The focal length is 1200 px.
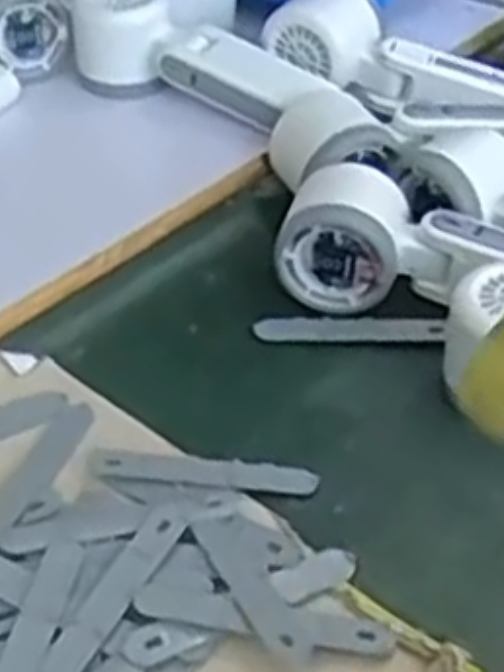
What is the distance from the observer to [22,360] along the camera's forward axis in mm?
548

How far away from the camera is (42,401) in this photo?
1.741ft

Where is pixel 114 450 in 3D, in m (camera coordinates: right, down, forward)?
(-0.058, 0.048, 0.502)

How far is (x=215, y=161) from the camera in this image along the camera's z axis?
683 millimetres

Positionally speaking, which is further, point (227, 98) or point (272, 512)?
point (227, 98)

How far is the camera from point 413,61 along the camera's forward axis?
66.9 cm

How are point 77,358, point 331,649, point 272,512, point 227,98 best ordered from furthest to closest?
1. point 227,98
2. point 77,358
3. point 272,512
4. point 331,649

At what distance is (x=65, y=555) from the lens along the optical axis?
45.5 centimetres

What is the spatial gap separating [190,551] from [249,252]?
0.657 ft

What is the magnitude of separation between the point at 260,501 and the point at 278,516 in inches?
0.46

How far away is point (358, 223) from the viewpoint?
1.815ft

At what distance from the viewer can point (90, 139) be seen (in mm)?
712

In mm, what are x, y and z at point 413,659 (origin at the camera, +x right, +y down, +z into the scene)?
(58, 116, 427)

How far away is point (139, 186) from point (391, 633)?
358 mm

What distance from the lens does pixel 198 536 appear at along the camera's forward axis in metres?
0.466

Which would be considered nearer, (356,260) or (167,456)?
(167,456)

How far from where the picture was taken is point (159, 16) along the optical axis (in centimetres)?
69.1

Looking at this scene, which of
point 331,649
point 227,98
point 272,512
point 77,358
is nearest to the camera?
point 331,649

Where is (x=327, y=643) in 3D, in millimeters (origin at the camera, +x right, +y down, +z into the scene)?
(27, 111, 430)

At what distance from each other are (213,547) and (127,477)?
2.13 inches

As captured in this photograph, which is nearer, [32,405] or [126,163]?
[32,405]

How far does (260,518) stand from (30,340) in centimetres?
15.5

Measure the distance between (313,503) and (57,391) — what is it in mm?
128
